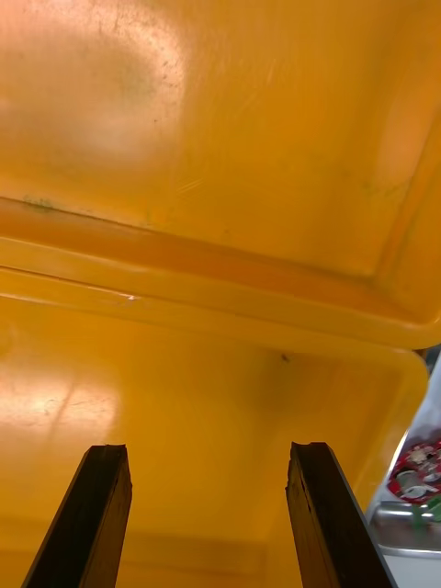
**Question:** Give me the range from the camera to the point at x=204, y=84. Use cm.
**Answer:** 21 cm

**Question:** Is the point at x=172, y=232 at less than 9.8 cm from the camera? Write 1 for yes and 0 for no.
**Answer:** 0

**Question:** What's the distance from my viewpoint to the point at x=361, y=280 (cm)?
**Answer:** 25 cm

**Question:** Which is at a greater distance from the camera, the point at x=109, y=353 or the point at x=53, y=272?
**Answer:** The point at x=109, y=353

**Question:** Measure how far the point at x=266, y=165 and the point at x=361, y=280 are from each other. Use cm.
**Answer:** 10 cm

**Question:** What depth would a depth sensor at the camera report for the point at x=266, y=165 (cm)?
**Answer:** 23 cm

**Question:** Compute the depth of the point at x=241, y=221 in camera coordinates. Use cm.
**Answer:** 24 cm

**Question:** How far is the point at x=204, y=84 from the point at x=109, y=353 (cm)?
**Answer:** 19 cm

